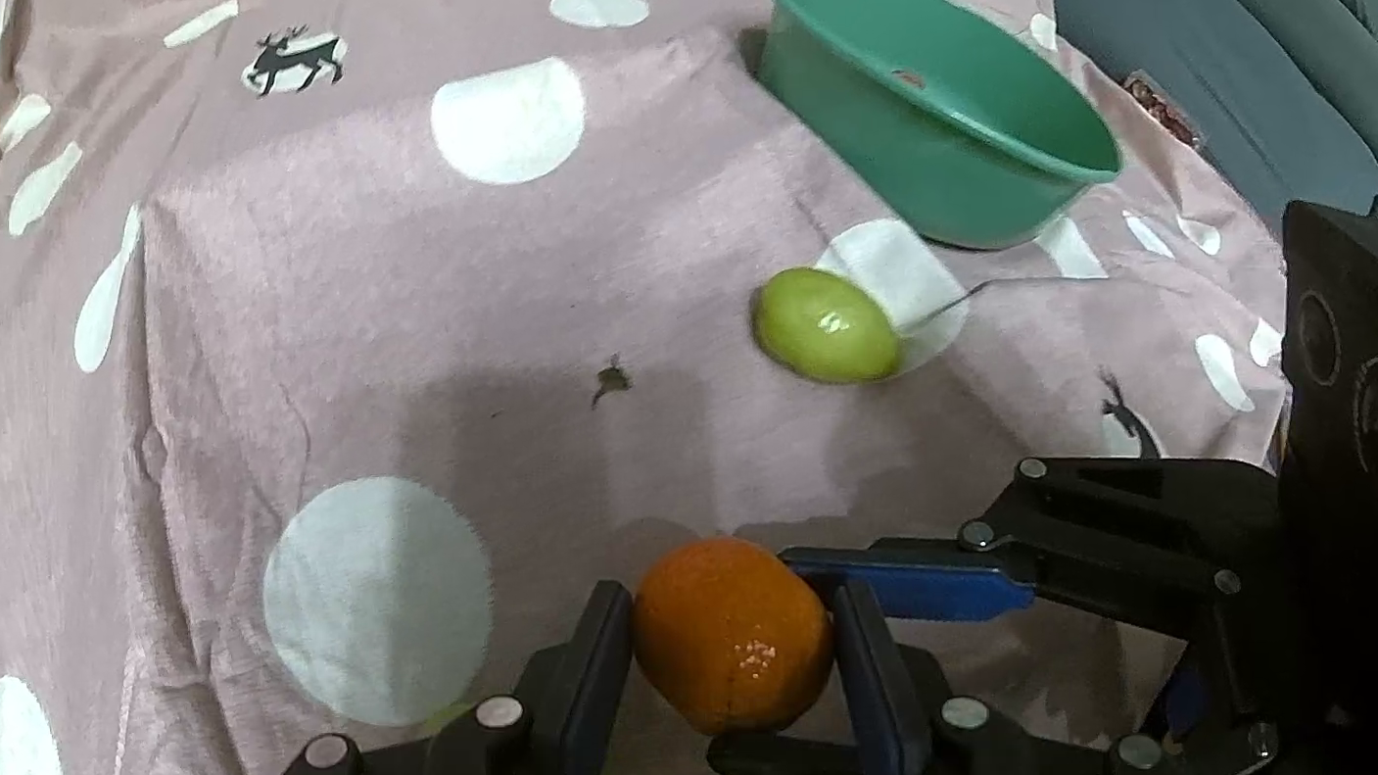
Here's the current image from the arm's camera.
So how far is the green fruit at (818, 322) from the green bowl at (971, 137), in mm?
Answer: 105
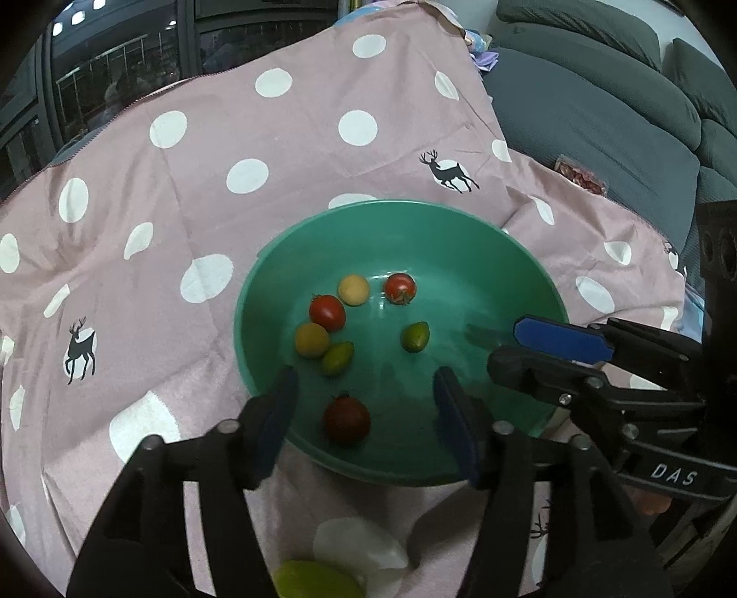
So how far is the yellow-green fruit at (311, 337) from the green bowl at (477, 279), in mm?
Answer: 148
